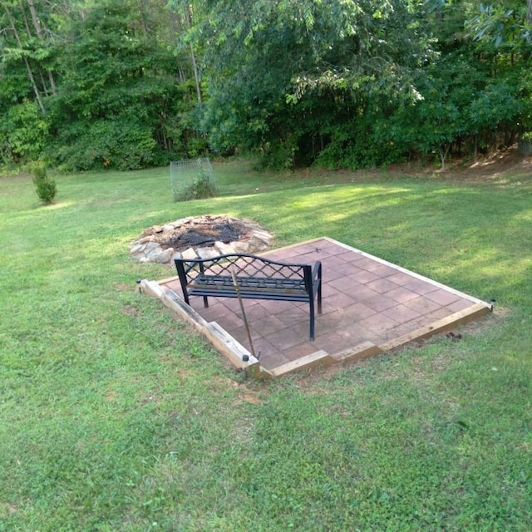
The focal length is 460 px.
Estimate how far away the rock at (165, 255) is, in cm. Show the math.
Edge pixels: (156, 261), (172, 248)
Real span: about 24.7 cm
Span in the image = sqrt((172 - 156)^2 + (261 - 248)^2) = 21 px
Depth = focal length * real span / span in the image = 460 * 24.7 / 21 = 541.0 cm
